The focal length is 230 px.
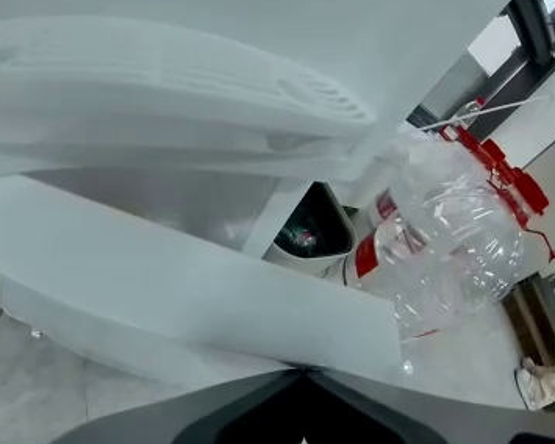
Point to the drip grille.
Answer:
(124,80)

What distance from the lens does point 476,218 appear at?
27.6cm

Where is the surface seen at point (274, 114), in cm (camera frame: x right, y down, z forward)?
(-0.2, -4.0, 8.6)

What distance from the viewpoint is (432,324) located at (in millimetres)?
333

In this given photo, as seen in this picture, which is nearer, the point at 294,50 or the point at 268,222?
the point at 294,50

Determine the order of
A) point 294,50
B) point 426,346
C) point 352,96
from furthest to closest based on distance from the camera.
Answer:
point 426,346, point 352,96, point 294,50

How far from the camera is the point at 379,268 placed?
38.1cm

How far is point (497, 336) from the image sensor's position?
85.6 cm

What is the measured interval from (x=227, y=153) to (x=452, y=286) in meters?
0.374

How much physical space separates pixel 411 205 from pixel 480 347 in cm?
98.4

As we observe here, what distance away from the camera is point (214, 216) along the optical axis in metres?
0.309

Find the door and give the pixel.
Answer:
[155,275]

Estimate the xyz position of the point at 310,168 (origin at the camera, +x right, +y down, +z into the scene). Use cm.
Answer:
(2.1, -3.5, 15.3)

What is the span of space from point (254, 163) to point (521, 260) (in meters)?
0.403

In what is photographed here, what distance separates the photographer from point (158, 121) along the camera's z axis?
7.3 cm

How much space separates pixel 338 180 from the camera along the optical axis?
0.175 meters

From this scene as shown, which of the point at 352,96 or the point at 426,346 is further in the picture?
the point at 426,346

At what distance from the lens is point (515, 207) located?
0.248 metres

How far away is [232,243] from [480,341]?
1215mm
